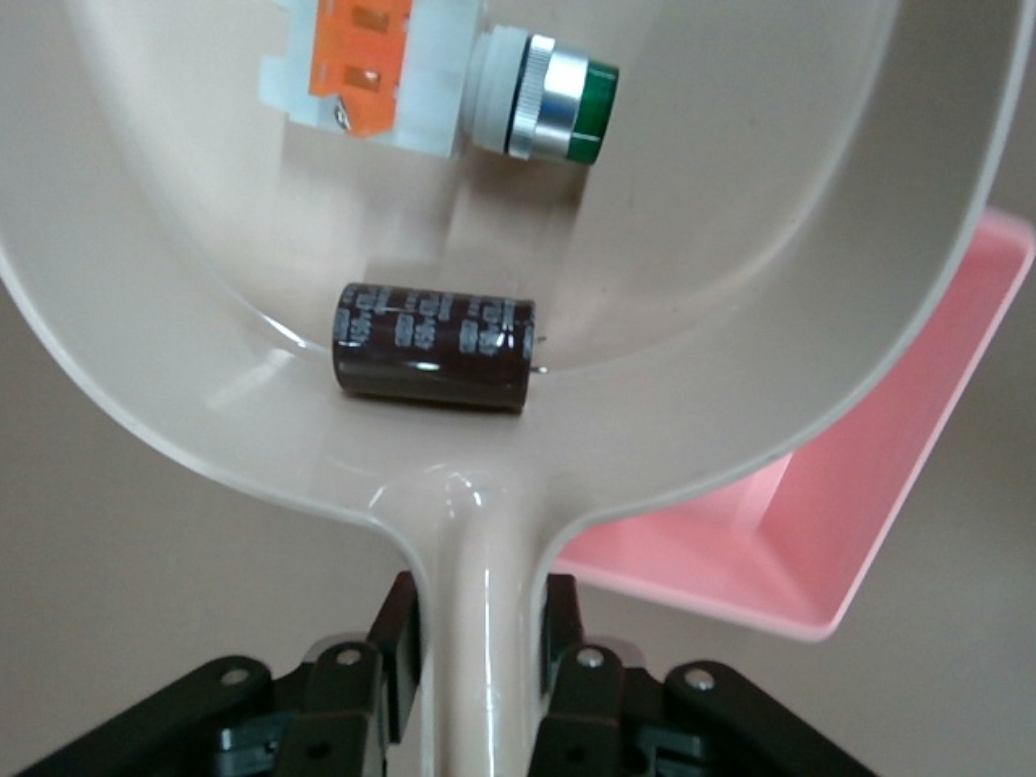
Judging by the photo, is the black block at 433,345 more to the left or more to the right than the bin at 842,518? Left
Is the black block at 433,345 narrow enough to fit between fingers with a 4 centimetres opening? Yes
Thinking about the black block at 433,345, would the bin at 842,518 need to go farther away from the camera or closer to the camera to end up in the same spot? Closer
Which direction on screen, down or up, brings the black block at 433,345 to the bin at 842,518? Down
